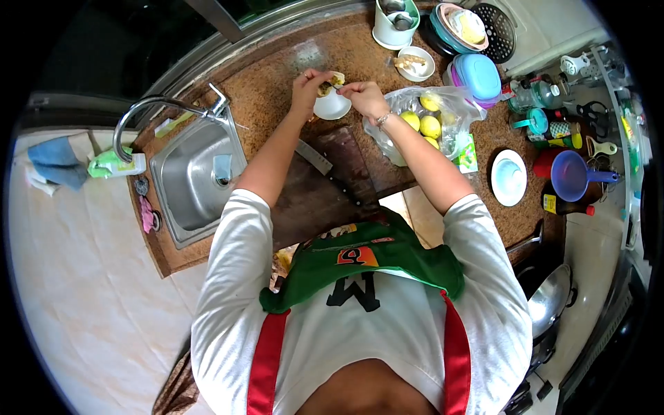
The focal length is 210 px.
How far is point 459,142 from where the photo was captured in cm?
43.1

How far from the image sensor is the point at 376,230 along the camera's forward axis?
0.397m

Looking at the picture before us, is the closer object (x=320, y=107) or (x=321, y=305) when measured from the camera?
(x=321, y=305)

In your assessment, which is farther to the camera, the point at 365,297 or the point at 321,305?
the point at 365,297

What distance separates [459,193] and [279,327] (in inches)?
12.59

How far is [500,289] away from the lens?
175mm

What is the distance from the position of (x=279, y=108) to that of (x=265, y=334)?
557mm

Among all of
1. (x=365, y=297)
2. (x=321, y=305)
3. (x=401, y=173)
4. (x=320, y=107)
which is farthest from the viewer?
(x=401, y=173)

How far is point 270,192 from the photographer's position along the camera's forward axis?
1.148ft

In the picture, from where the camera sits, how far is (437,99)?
1.409ft

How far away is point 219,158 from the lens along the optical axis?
77.4cm

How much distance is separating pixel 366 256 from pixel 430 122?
39.5 centimetres

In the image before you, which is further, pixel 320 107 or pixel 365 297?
pixel 320 107

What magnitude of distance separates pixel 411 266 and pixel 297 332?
6.05 inches

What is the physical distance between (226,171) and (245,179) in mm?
545

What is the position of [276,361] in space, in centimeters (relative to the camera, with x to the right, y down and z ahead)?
(-5.0, 13.1, 14.5)

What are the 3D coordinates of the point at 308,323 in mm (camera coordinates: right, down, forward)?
(-24, 109, 184)

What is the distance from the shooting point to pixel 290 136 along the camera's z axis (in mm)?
375

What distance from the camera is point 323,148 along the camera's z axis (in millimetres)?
519

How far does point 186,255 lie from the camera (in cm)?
65.5

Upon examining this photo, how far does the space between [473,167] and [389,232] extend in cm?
34.1

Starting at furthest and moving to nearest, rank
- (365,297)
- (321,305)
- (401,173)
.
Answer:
(401,173) → (365,297) → (321,305)

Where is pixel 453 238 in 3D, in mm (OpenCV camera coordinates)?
(183, 42, 286)
